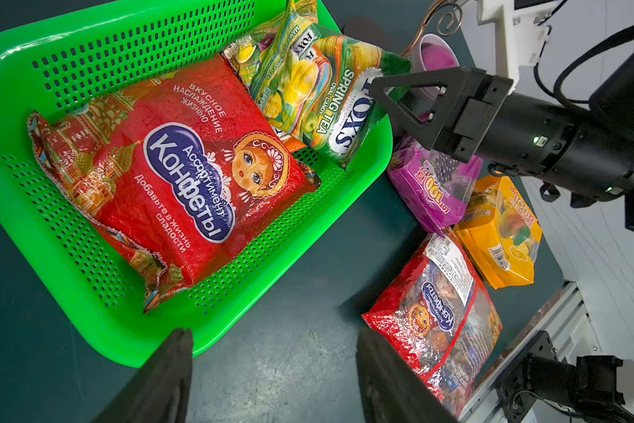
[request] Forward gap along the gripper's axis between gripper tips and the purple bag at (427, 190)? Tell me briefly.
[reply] About 311 mm.
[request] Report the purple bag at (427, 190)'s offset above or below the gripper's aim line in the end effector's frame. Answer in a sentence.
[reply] The up/down move of the end effector in its own frame that lines it up with the purple bag at (427, 190) is 98 mm down.
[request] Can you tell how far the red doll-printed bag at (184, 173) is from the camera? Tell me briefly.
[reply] Roughly 255 mm from the viewpoint.
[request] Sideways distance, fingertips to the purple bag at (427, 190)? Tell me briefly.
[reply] For the purple bag at (427, 190): 229 mm to the right.
